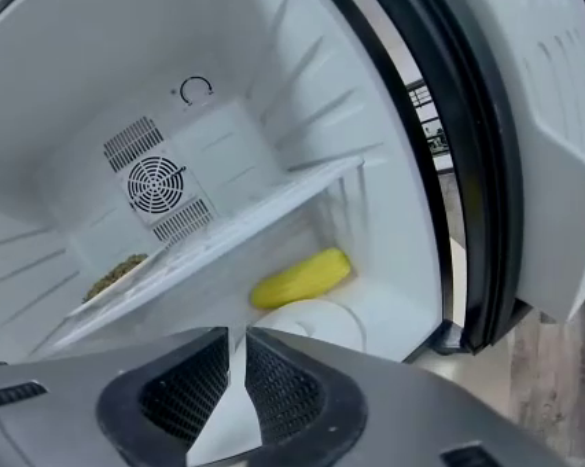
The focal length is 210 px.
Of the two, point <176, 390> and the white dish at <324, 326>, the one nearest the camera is point <176, 390>.
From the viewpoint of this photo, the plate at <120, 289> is 13.7 cm away.
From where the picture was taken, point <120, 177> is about 22.1 cm away.
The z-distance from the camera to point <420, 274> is 17.9 cm.
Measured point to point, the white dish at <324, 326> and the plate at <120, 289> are 22.5 cm apart.
